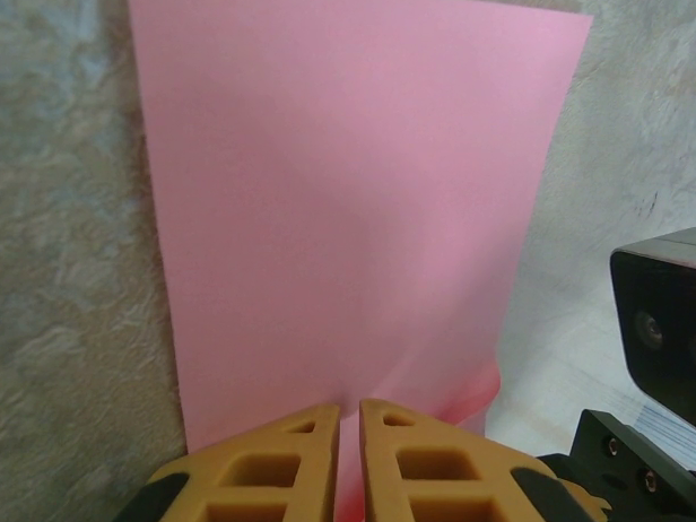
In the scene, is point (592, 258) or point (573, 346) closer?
point (592, 258)

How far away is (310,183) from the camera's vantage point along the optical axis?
0.067 meters

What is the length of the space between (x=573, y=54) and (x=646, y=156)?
93 millimetres

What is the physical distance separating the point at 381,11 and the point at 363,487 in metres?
0.110

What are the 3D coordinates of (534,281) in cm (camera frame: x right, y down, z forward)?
(6.0, 0.7, 14.2)

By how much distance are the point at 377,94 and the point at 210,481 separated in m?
0.063

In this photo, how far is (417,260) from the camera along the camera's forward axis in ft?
0.309

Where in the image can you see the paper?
(346, 193)

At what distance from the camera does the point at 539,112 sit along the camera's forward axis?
103 millimetres

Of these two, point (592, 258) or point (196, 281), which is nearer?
point (196, 281)

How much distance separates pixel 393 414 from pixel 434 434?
0.010 meters

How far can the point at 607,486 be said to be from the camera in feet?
0.388

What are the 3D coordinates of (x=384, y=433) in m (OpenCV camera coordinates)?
(0.006, 0.029, 0.075)

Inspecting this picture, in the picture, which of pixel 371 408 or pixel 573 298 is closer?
pixel 371 408

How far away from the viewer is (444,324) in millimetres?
113

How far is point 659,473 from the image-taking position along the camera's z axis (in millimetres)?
117

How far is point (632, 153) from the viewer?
157mm

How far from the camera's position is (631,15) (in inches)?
4.52
